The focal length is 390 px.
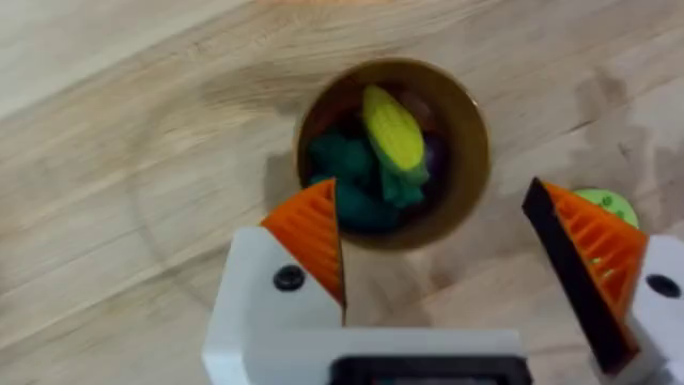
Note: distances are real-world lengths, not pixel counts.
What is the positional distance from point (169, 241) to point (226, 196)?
63 millimetres

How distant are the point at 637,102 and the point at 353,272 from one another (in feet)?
1.04

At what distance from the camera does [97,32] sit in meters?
0.33

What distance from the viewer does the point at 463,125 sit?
0.959 ft

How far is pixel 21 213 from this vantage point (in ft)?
1.08

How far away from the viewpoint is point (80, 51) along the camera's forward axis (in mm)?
328

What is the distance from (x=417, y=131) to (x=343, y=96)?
63 mm

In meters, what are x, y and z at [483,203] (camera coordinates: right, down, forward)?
(0.136, 0.007, 0.365)

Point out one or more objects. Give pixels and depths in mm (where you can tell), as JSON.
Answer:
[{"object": "wooden counter", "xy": [127, 160], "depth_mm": 336}, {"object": "bucket", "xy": [469, 170], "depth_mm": 293}, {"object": "green ring", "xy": [607, 203]}, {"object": "yellow vegetable", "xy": [392, 131], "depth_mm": 286}]

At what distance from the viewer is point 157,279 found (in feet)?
1.13

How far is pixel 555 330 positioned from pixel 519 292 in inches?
2.13

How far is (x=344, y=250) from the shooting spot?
0.36m

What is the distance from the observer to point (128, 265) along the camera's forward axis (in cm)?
34.1

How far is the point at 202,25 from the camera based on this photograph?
0.33 metres

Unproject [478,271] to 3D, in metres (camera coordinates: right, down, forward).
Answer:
(0.132, 0.071, 0.370)
